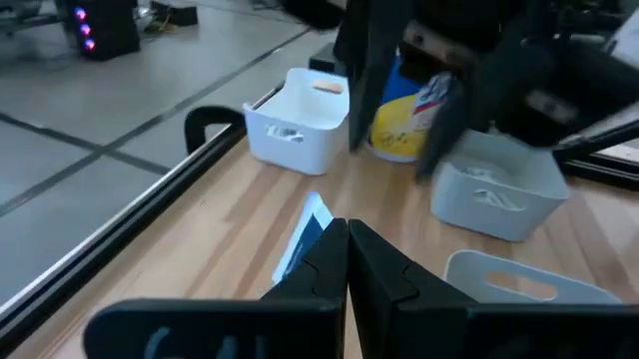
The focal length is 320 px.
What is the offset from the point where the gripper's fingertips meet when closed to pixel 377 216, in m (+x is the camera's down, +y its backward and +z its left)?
(0.026, -0.312, -0.063)

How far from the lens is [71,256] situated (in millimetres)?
305

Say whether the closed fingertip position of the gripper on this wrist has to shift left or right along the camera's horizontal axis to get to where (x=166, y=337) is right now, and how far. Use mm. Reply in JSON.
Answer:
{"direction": "left", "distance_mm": 27}

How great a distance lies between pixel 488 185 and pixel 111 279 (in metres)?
0.416

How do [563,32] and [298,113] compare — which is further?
[298,113]

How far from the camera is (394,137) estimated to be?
50.3 centimetres

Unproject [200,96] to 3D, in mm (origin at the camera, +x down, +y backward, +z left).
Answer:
(-711, -2657, 1002)

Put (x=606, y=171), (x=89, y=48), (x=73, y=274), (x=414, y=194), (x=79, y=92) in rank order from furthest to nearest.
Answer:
(x=89, y=48)
(x=79, y=92)
(x=606, y=171)
(x=414, y=194)
(x=73, y=274)

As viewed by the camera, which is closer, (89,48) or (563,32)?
(563,32)

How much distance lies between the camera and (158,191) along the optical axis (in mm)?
391

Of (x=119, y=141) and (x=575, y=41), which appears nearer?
(x=575, y=41)

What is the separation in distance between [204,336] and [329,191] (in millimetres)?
416

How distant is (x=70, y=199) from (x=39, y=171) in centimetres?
34.9

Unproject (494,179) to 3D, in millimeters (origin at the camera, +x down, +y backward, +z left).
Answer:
(-5, -509, -274)

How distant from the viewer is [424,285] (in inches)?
2.52

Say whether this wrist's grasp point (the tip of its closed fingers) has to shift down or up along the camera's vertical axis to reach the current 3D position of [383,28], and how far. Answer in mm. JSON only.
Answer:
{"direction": "up", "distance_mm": 90}

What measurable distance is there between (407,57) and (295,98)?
16.51 inches

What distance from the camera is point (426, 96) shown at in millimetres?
467

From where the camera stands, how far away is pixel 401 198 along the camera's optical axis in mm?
456

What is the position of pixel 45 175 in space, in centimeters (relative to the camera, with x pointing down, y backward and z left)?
(-3.9, -171.4, 148.3)

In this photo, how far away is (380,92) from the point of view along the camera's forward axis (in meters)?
0.146

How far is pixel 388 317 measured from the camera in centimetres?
6.3

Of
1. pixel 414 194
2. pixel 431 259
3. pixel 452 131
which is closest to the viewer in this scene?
pixel 452 131

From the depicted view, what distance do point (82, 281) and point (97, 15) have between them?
3.478 metres

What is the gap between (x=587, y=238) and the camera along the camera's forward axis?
0.431 metres

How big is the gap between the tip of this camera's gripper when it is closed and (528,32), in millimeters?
125

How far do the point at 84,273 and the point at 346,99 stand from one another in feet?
1.477
